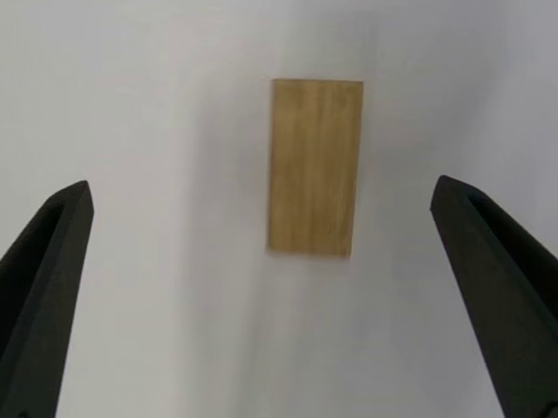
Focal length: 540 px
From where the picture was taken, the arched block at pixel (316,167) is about 0.177 m away.
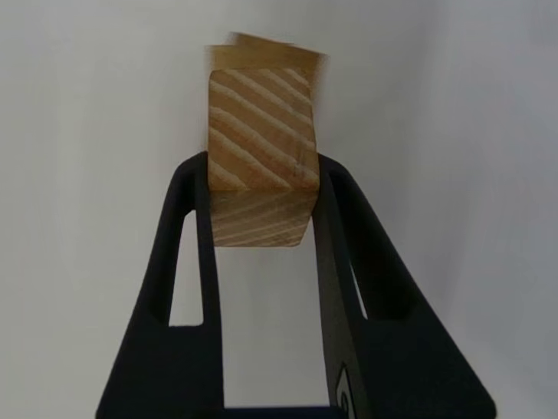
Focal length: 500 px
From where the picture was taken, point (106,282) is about 0.222 m away.
